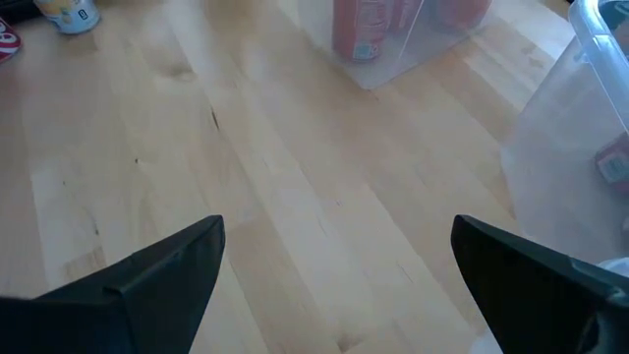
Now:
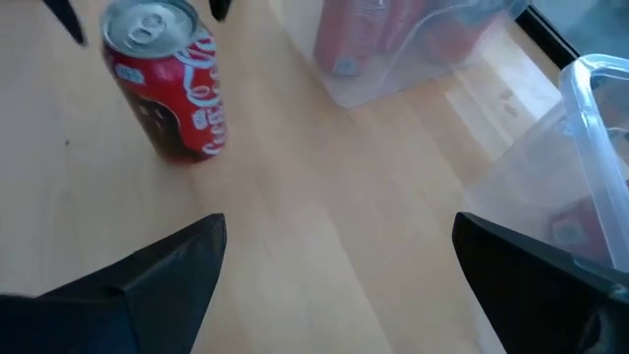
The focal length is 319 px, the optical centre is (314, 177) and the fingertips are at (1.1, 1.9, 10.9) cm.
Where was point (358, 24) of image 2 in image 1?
[369, 8]
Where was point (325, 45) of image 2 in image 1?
[342, 36]
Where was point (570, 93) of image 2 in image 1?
[581, 23]
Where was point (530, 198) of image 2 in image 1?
[567, 140]
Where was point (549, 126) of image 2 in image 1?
[570, 63]
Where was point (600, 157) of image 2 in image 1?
[619, 75]
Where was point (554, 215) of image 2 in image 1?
[598, 154]
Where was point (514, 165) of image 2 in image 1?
[543, 111]
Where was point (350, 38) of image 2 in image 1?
[364, 23]
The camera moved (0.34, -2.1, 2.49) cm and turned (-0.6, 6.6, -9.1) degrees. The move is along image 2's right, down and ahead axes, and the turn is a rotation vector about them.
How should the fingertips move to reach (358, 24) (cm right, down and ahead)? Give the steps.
Same point in image 1: (369, 8)
Lens distortion: small
Without the rotation = (369, 8) rotated by (0.6, -6.6, 9.1) degrees = (358, 15)
Shift in y = 15 - 24 = -9 px, too small to triangulate
Depth by eye ≈ 28.2 cm
Right of the camera ≈ 3.9 cm
Down from the camera ≈ -13.7 cm
Offset = (right, down, depth) - fingertips = (3.9, -13.7, 28.2) - (1.1, 1.9, 10.9) = (2.8, -15.6, 17.3) cm
Is that point where the fingertips would close? no
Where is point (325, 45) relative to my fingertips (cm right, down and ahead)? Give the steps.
Same point in image 1: (342, 36)
Lens distortion: small
Without the rotation = (342, 36) rotated by (0.6, -6.6, 9.1) degrees = (328, 36)
Shift in y = 36 - 45 = -9 px, too small to triangulate
Depth by eye ≈ 32.7 cm
Right of the camera = (x - centre x) × depth / focal length = (325 - 314) × 32.7 / 319 = 1.1 cm
Down from the camera = (y - centre y) × depth / focal length = (45 - 177) × 32.7 / 319 = -13.5 cm
Offset = (right, down, depth) - fingertips = (1.1, -13.5, 32.7) - (1.1, 1.9, 10.9) = (0.0, -15.4, 21.8) cm
Is that point where the fingertips would close? no
